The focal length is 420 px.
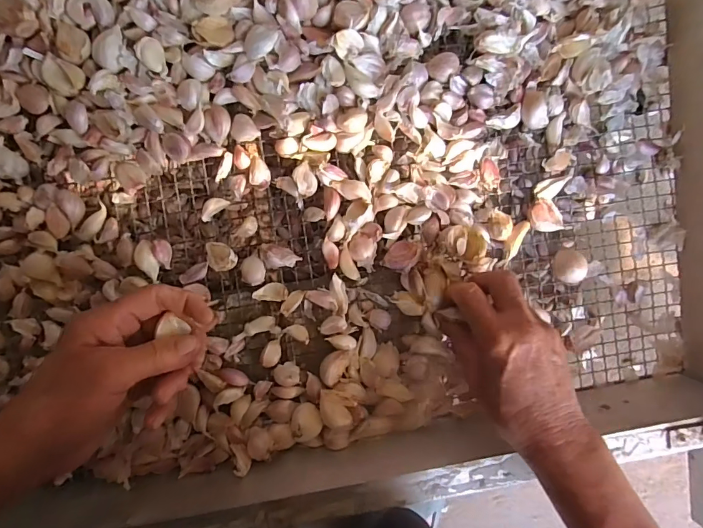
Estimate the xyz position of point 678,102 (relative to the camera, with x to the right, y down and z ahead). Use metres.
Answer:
(0.290, -0.143, 0.371)

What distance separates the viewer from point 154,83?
0.347m

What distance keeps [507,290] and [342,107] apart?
215 mm

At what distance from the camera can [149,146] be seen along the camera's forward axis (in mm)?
361

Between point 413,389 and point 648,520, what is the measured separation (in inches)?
7.03

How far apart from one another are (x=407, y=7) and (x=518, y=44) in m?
0.106

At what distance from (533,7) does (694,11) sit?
125mm

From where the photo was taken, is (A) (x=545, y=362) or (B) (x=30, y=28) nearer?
(A) (x=545, y=362)

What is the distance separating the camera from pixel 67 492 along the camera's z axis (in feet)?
1.198

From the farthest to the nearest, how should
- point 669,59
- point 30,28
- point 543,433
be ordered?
point 669,59 → point 30,28 → point 543,433

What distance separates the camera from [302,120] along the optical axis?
0.372m

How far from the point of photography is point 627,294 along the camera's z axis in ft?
1.287

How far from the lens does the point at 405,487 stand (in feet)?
1.042

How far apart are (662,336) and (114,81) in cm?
54.6

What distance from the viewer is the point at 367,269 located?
379 mm

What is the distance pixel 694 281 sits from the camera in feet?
1.239

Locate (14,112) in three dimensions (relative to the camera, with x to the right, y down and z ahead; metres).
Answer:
(-0.279, -0.125, 0.346)

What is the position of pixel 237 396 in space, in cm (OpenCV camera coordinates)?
(-9.9, 11.5, 36.2)

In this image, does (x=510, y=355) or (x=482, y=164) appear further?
(x=482, y=164)

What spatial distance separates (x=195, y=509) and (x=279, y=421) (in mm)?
89

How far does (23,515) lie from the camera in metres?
0.344

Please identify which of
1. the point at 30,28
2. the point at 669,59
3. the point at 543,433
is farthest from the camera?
the point at 669,59

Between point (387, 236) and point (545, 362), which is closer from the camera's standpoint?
point (545, 362)
